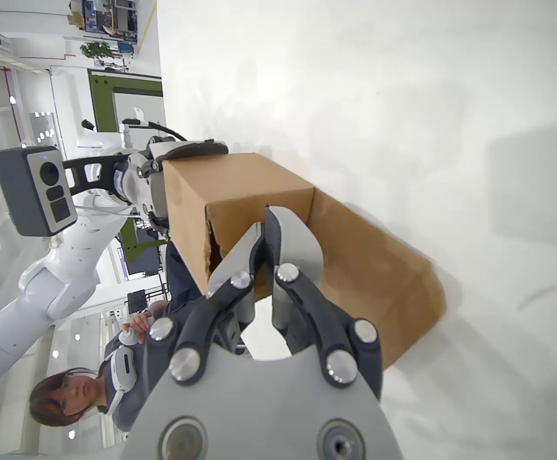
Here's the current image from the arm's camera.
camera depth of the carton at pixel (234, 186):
12.8 centimetres
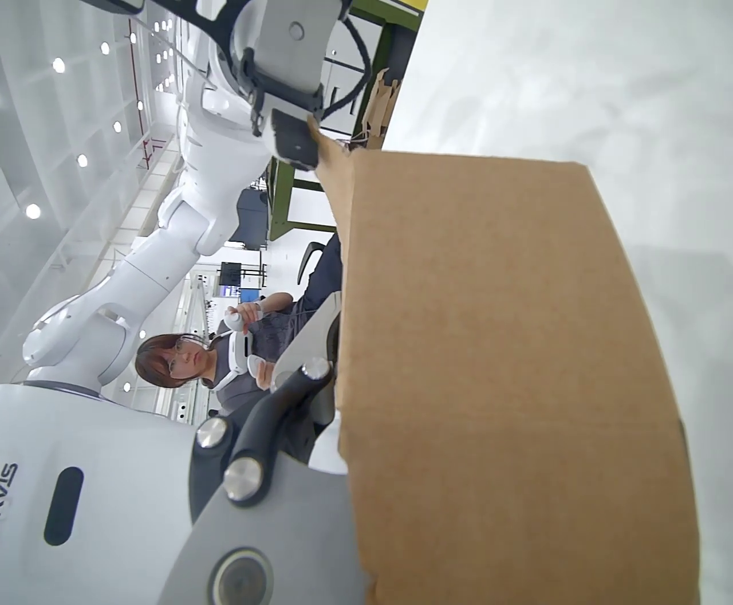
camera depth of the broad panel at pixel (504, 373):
5.9 centimetres
